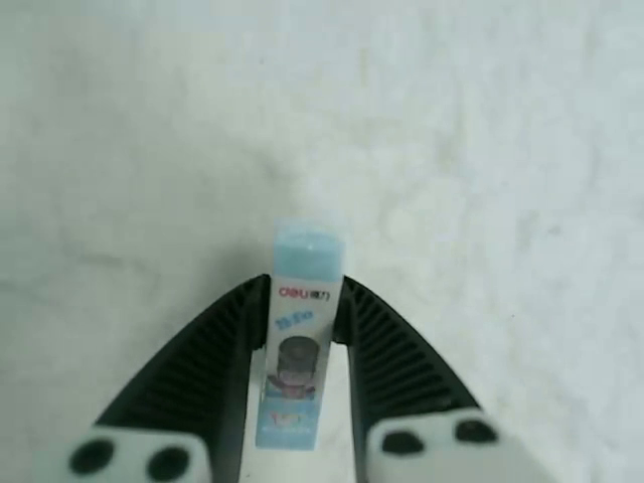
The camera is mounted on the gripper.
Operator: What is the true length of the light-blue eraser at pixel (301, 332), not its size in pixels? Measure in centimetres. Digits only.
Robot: 6
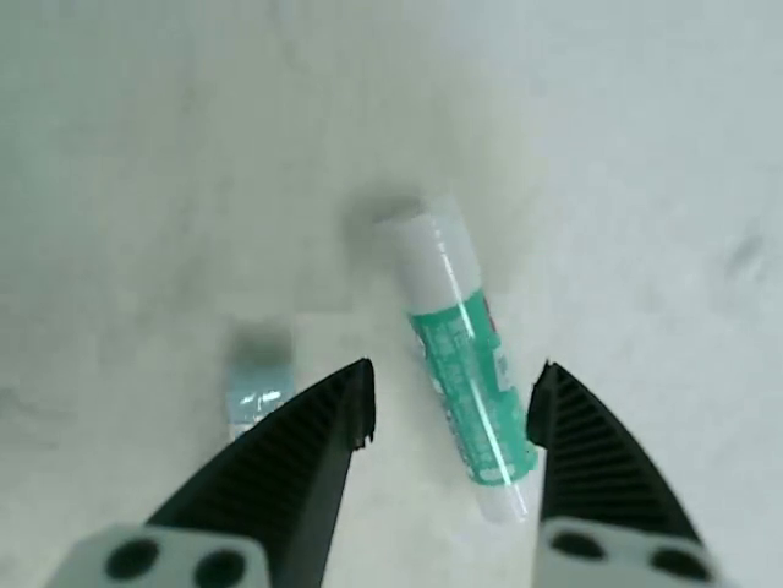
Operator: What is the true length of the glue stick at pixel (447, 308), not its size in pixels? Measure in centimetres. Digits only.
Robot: 8
